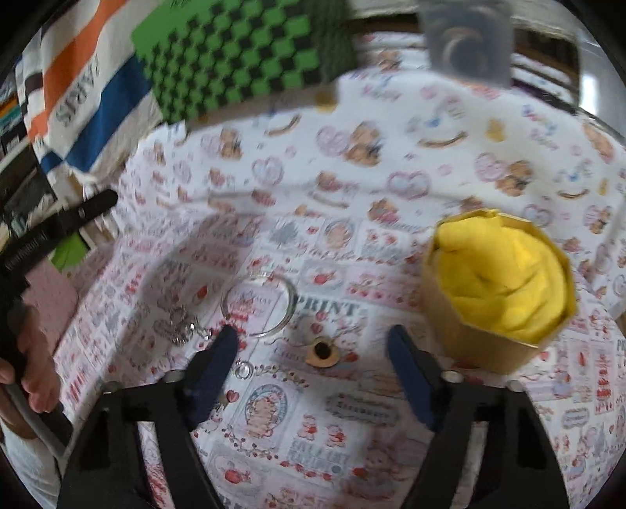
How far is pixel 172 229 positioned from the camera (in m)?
0.310

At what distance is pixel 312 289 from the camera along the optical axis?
193mm

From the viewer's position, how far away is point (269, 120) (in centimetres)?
18.0

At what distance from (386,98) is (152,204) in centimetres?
39.7

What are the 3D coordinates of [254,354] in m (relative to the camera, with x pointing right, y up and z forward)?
(-0.043, -0.066, 0.163)

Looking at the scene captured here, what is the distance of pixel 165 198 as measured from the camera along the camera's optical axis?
322 mm

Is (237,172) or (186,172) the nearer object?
(237,172)

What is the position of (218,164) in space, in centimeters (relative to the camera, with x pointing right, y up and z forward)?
(-10.4, 11.0, 23.4)

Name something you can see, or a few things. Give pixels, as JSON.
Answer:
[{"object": "silver chain", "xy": [184, 327]}, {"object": "silver bangle", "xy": [258, 304]}, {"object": "small clear bead", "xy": [243, 369]}, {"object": "clear tub", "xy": [466, 39]}]

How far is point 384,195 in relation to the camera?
0.203 metres

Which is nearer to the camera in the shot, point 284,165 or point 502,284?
point 502,284

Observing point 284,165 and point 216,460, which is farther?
point 284,165

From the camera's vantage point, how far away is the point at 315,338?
16.3 centimetres

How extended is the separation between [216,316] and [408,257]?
17.2 cm

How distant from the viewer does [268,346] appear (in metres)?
0.166

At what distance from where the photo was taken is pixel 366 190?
8.02 inches

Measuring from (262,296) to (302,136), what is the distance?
0.140 meters

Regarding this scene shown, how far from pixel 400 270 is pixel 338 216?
0.290 ft
